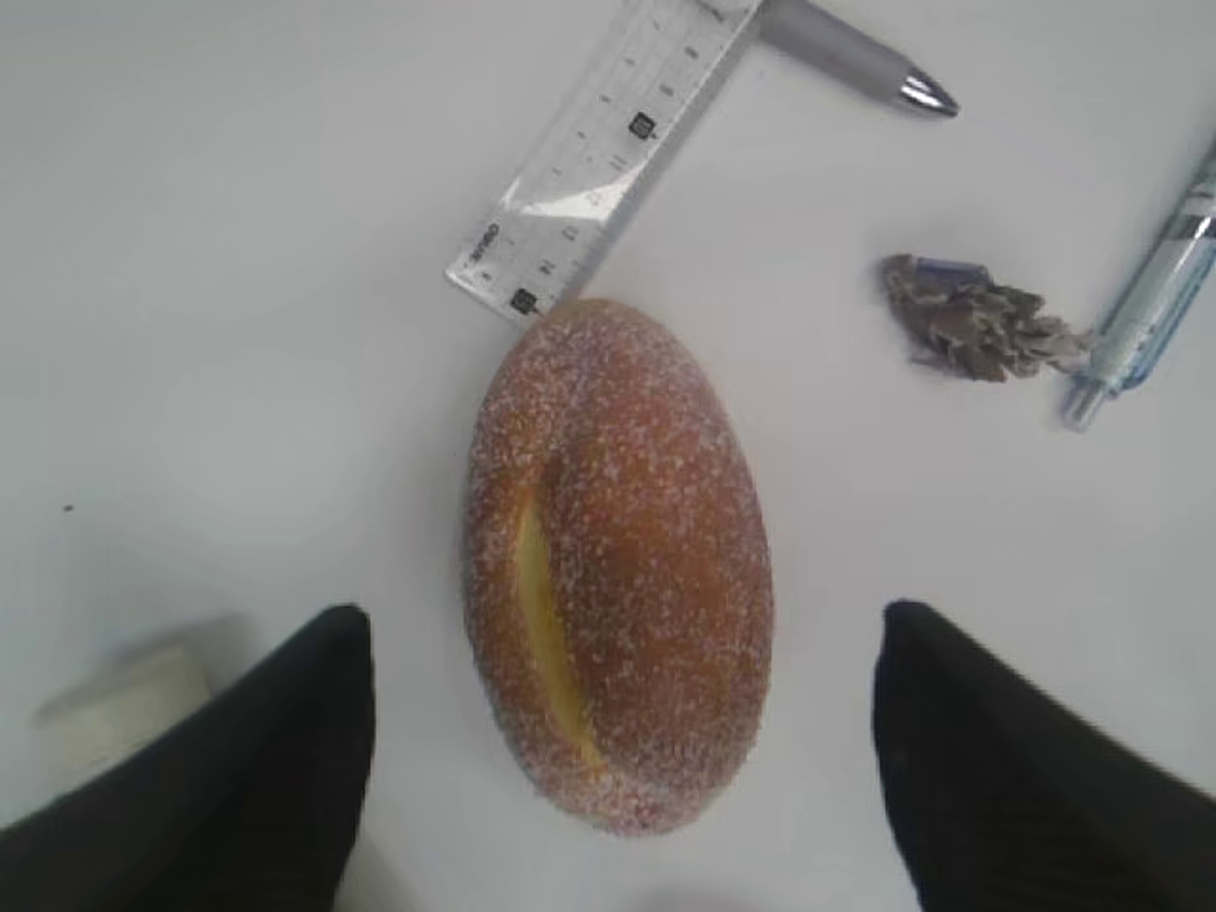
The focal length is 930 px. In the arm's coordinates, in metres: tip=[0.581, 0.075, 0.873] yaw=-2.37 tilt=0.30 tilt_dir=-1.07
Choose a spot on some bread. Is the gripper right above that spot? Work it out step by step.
Bread: pixel (618, 588)
Spot straight below the gripper: (601, 579)
Error right in the picture ≈ 0.003 m
Error up in the picture ≈ -0.001 m
Picture right, in the arm's axes = (cos(yaw), sin(yaw)) = (cos(-2.37), sin(-2.37)) = (-0.717, -0.697)
Picture up, in the arm's axes = (-sin(yaw), cos(yaw)) = (0.697, -0.717)
Move = error right × picture right + error up × picture up = 0.003 × (-0.717, -0.697) + (-0.001) × (0.697, -0.717) = (-0.003, -0.001) m
Goal = tip + move = (0.581, 0.075) + (-0.003, -0.001) = (0.578, 0.074) m
Length of the move = √((-0.003)² + (-0.001)²) = 0.003 m
Lined up (within 0.02 m)? 0.003 < 0.02, so yes
